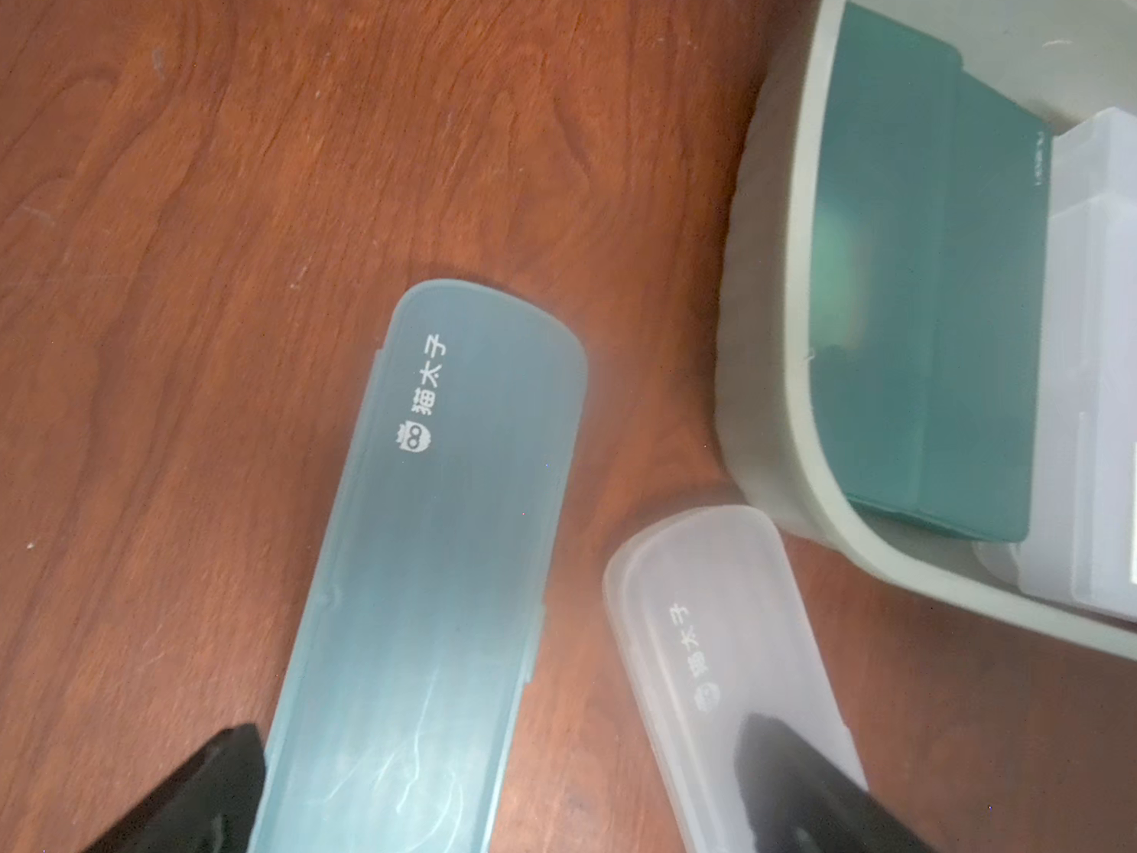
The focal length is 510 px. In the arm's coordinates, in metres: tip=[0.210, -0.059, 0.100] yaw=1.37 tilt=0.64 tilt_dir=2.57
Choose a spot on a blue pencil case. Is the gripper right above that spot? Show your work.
Blue pencil case: pixel (442, 571)
Spot straight below the gripper: (442, 638)
Offset right in the picture ~ 0.000 m
Offset up in the picture ~ 0.020 m
Picture right, in the arm's axes = (cos(yaw), sin(yaw)) = (cos(1.37), sin(1.37)) = (0.199, 0.980)
Picture up, in the arm's axes = (-sin(yaw), cos(yaw)) = (-0.980, 0.199)
Move = offset right * picture right + offset up * picture up = 0.000 * (0.199, 0.980) + 0.020 * (-0.980, 0.199) = (-0.020, 0.004) m
New position = tip + move = (0.210, -0.059) + (-0.020, 0.004) = (0.190, -0.055) m
Distance to move = sqrt((-0.020)**2 + 0.004**2) = 0.02040 m
Lined up (within 0.02 m)? 0.02040 >= 0.02, so no
